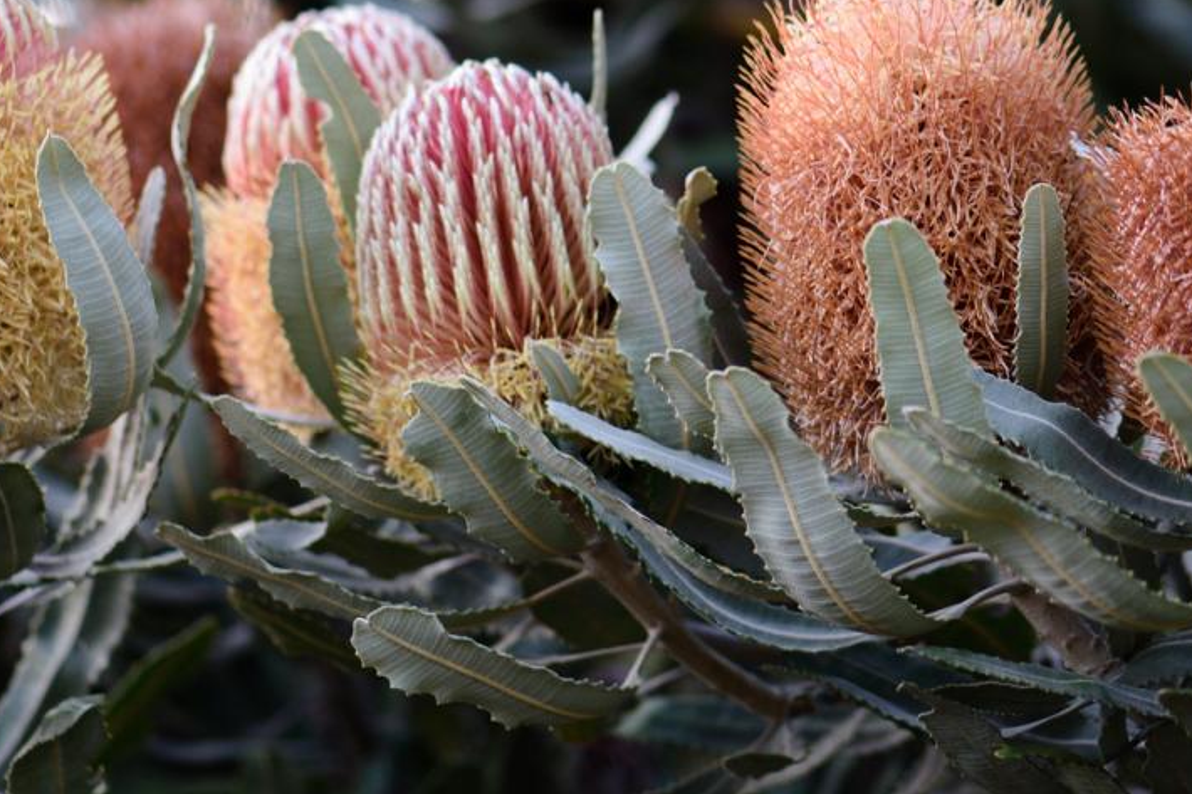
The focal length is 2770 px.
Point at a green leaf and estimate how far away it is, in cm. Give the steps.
Location: (1026, 539)
Edges: (872, 442), (1187, 626)
Apparent size = sqrt((1187 - 872)**2 + (626 - 442)**2) = 365 px
True size ~ 7.3 cm
Depth = focal length * true size / apparent size = 2770 * 7.3 / 365 = 55.4 cm
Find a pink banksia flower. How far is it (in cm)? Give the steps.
Location: (480, 242)
Edges: (410, 477), (511, 67)
Apparent size = sqrt((511 - 410)**2 + (477 - 67)**2) = 422 px
True size ~ 9.8 cm
Depth = focal length * true size / apparent size = 2770 * 9.8 / 422 = 64.3 cm
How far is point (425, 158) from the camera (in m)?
0.644
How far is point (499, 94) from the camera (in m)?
0.650
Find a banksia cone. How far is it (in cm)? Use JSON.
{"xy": [917, 155], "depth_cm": 60.3}
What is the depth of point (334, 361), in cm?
67.0
